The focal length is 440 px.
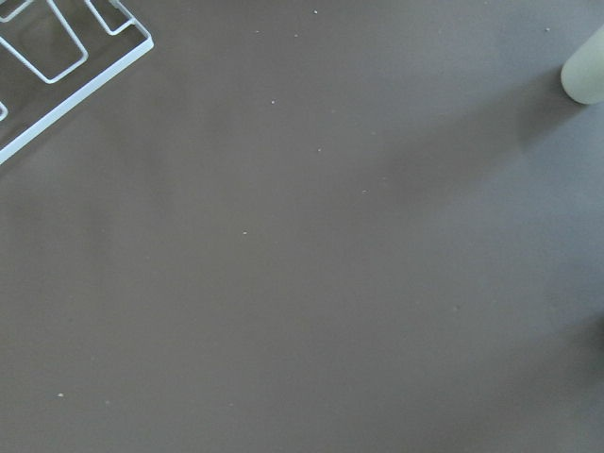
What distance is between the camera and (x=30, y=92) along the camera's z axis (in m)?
0.41

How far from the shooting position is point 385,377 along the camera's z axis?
401 millimetres

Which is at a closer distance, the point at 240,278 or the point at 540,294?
the point at 240,278

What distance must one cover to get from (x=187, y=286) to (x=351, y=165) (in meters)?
0.19

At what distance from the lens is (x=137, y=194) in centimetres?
40.1

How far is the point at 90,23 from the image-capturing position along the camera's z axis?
16.63 inches

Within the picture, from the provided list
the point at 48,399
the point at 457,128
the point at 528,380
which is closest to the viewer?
the point at 48,399

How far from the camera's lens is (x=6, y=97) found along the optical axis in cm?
40.1

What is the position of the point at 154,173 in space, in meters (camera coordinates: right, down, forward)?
(-0.137, -0.052, 0.406)

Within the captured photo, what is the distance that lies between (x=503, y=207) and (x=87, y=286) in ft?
1.32

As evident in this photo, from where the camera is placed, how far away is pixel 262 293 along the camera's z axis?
0.40m

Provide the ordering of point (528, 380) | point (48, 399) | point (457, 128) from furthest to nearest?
point (457, 128) > point (528, 380) > point (48, 399)

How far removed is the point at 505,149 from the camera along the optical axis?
1.494 ft

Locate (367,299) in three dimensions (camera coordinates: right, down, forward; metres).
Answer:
(0.061, 0.066, 0.411)

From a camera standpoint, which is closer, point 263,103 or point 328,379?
point 328,379

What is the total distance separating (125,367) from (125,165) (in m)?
0.18

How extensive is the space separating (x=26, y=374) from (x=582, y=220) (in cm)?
54.3

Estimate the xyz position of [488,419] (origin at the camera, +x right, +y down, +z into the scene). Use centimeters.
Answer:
(17.2, 17.6, 40.6)

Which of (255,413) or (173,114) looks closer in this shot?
(255,413)

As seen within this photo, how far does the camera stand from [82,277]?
0.38m

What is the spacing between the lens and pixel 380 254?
42.0cm

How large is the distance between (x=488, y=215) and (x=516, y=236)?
0.04 m

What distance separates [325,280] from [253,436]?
0.487 feet
